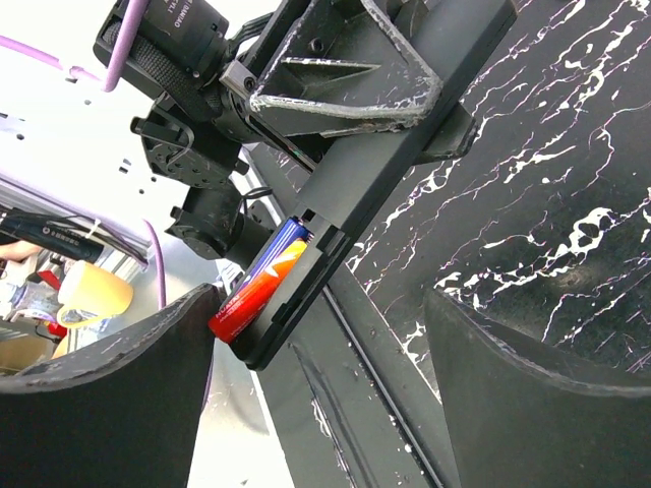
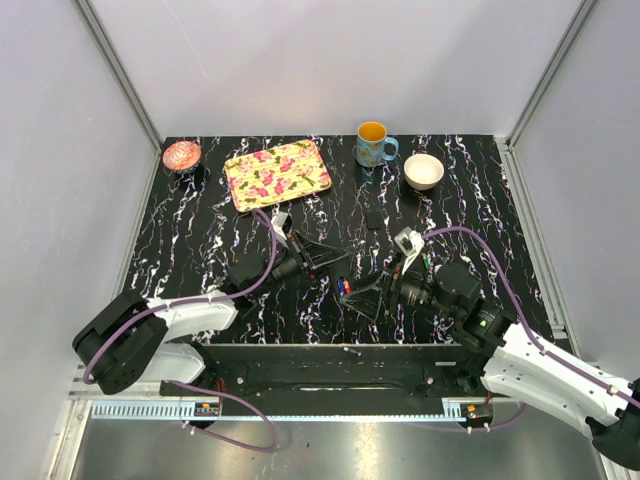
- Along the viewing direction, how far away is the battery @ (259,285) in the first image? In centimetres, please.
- 13.4 centimeters
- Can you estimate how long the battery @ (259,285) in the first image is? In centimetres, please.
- 4.8 centimeters
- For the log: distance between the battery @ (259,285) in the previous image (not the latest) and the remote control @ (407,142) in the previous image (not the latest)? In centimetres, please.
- 6.7 centimeters
